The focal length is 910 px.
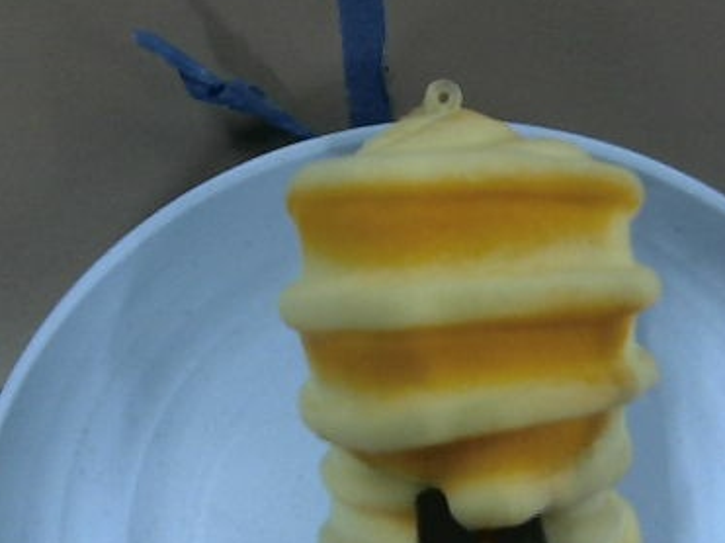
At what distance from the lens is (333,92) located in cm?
19.9

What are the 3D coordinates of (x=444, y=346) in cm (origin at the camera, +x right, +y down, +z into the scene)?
(1.2, 1.1, 13.1)

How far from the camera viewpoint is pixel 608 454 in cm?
14.3

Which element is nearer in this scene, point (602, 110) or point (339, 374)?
point (339, 374)

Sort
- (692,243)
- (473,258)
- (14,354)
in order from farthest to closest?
(14,354), (692,243), (473,258)

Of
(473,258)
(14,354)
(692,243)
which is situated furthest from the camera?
(14,354)

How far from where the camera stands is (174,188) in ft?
0.670

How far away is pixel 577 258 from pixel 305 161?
0.192ft

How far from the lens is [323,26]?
0.646ft

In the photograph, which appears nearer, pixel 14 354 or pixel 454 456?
pixel 454 456

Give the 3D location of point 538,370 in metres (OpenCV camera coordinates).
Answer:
(0.026, 0.015, 0.134)

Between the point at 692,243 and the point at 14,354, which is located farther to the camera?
the point at 14,354

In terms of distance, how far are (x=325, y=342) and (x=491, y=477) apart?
0.103ft

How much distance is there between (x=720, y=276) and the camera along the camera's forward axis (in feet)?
0.614

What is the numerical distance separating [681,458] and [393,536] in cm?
8.9

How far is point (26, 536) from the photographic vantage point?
7.74 inches

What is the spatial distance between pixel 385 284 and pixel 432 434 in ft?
0.074

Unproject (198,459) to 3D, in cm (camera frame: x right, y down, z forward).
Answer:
(-3.7, 4.2, 20.8)

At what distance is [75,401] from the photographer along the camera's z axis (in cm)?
19.3

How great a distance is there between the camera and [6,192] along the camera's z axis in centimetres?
20.6

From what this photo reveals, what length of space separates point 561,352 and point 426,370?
21 millimetres

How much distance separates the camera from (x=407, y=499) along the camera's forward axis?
0.140m

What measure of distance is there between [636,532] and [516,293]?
53 millimetres
